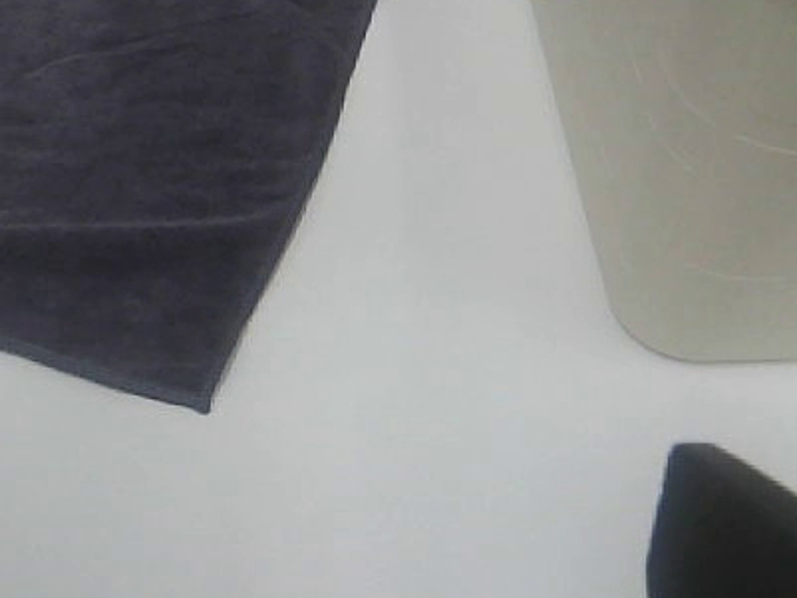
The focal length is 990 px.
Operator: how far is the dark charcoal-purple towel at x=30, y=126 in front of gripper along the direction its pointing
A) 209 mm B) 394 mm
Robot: B
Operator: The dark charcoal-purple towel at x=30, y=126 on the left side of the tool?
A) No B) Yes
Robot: B
